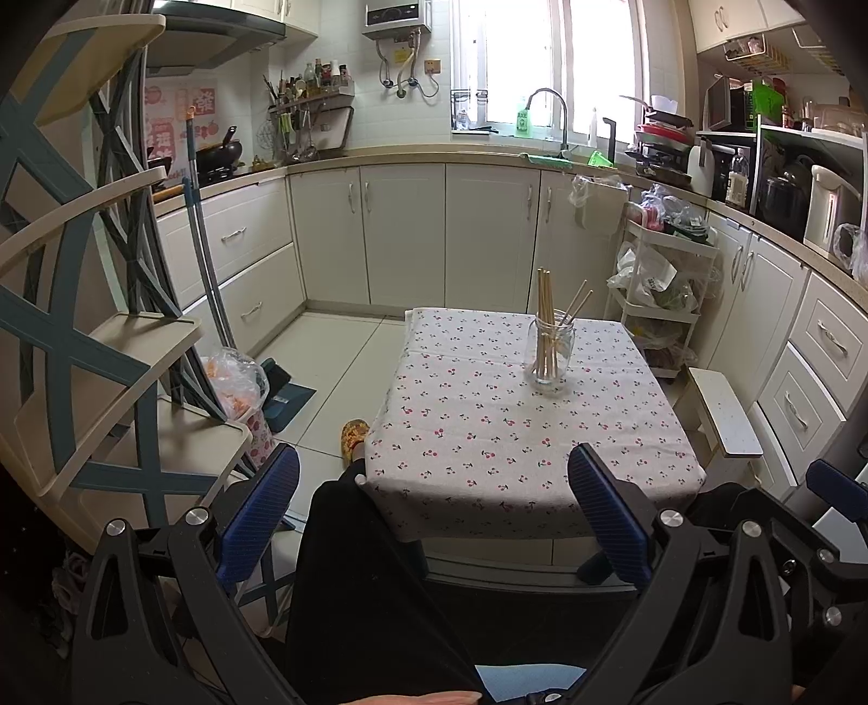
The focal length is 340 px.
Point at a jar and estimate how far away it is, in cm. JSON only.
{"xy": [549, 341], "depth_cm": 54.0}
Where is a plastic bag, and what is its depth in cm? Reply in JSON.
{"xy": [239, 383], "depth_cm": 74.5}
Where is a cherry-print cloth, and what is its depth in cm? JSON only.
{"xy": [465, 449], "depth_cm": 45.6}
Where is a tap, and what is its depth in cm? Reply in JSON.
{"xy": [553, 91], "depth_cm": 114.9}
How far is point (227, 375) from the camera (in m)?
0.73
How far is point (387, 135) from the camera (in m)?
1.58
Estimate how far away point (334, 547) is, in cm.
34.2
